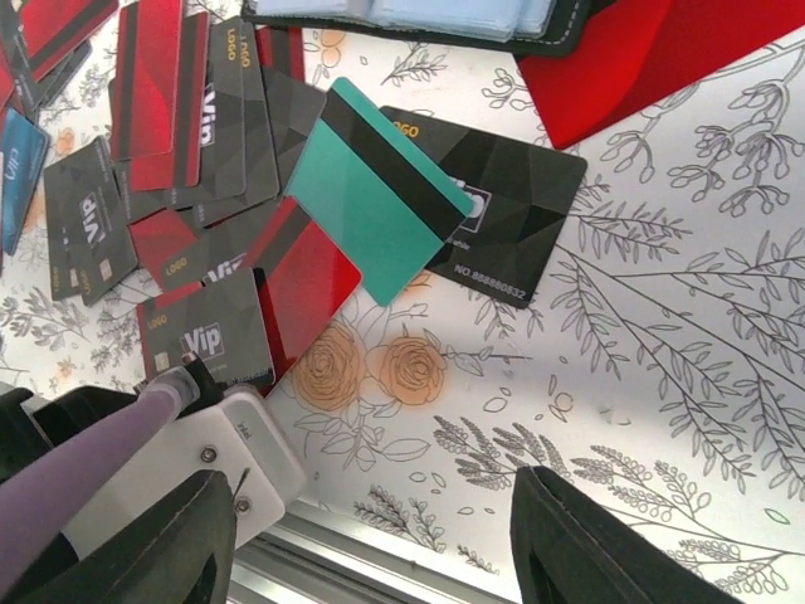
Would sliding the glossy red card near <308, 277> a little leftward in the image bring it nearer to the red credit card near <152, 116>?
yes
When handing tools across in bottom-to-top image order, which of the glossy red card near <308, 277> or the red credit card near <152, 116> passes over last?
the red credit card
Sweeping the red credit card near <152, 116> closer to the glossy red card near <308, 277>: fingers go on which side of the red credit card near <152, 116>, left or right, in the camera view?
left
